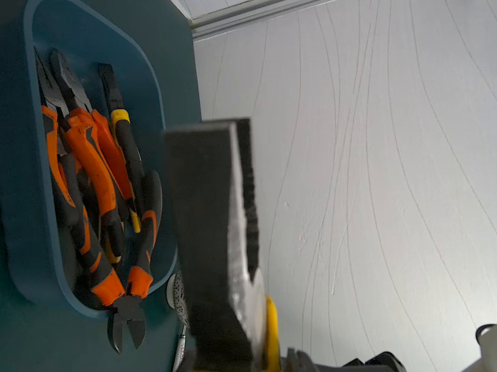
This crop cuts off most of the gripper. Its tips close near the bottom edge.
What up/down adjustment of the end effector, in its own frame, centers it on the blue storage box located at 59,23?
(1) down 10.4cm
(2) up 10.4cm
(2) up 10.4cm
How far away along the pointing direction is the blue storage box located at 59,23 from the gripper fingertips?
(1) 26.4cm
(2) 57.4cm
(1) 26.4cm
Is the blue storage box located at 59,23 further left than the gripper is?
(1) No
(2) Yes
(2) Yes
